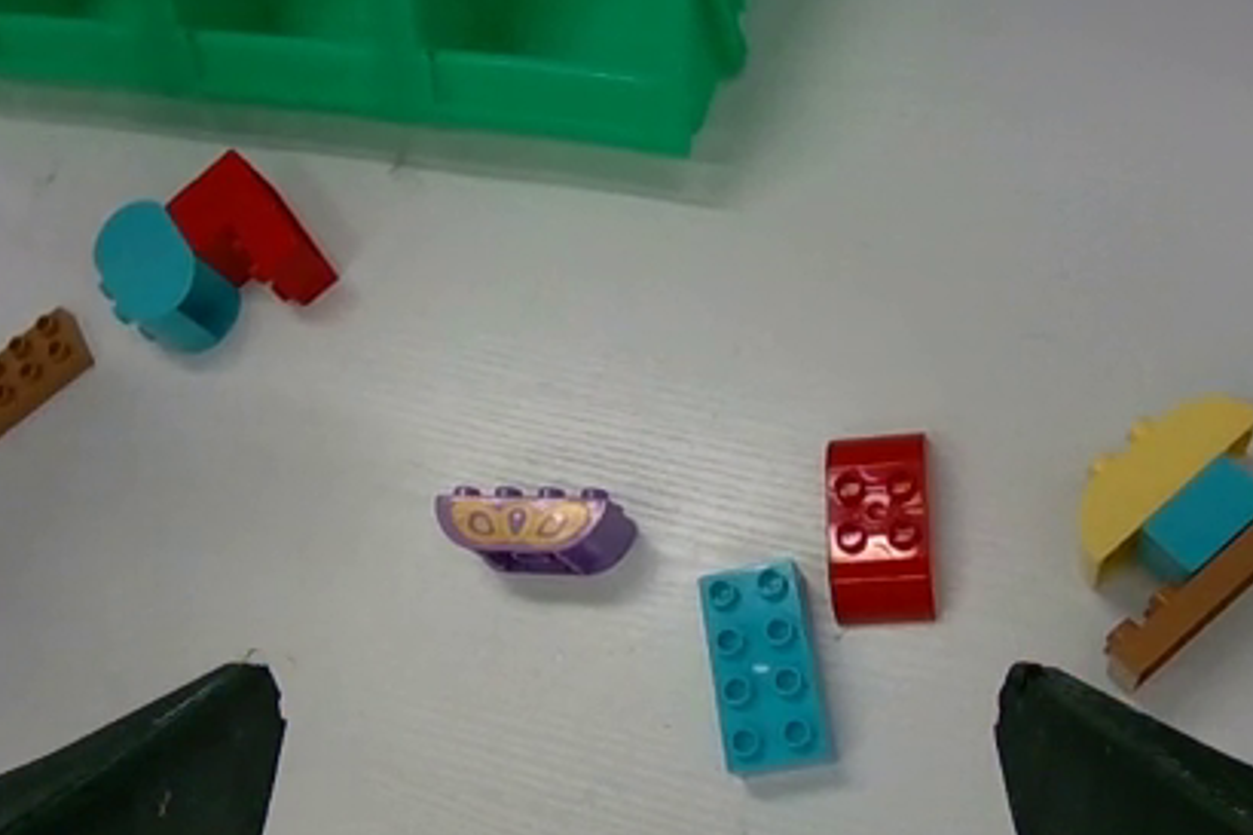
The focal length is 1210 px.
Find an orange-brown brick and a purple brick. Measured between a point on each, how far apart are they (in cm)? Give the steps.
Orange-brown brick: pixel (47, 356), depth ≈ 52.3 cm
Purple brick: pixel (557, 533), depth ≈ 39.4 cm
Difference across the image ≈ 24.3 cm
Depth difference = 52.3 − 39.4 = 12.9 cm
Distance = √(difference across the image² + depth difference²) = √(24.3² + 12.9²) = 27.5 cm
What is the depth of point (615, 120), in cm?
43.5
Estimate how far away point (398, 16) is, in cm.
44.7
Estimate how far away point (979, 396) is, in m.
0.40
